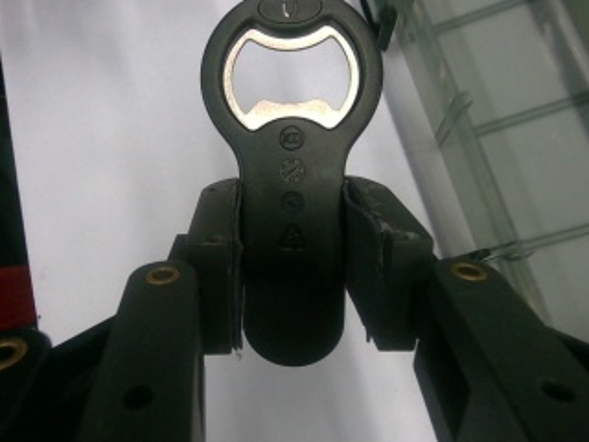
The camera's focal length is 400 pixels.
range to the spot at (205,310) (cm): 7.6
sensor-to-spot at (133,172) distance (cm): 18.9
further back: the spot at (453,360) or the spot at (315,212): spot at (315,212)
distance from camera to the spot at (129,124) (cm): 19.3
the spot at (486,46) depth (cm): 17.3
